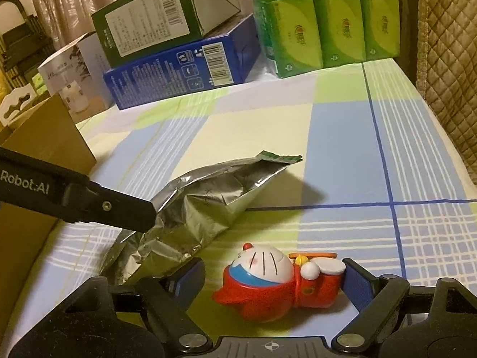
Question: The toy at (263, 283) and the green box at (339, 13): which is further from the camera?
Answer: the green box

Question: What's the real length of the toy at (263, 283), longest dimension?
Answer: 5.6 cm

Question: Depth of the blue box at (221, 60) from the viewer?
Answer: 38.5 cm

